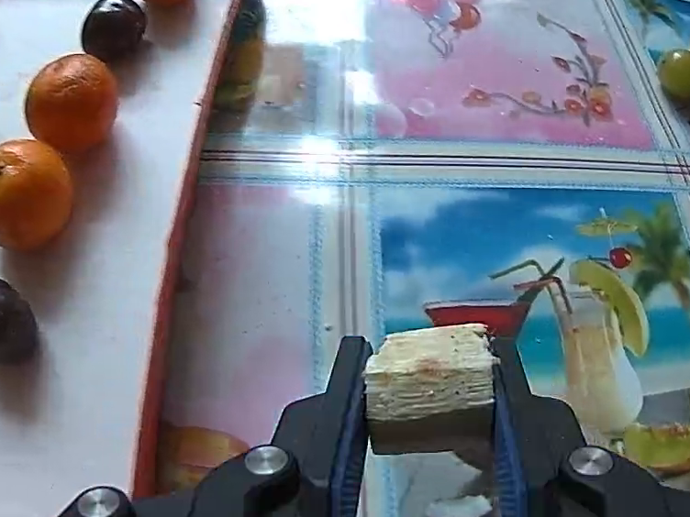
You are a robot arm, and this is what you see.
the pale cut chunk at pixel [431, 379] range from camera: 103 mm
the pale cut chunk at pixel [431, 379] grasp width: 24 mm
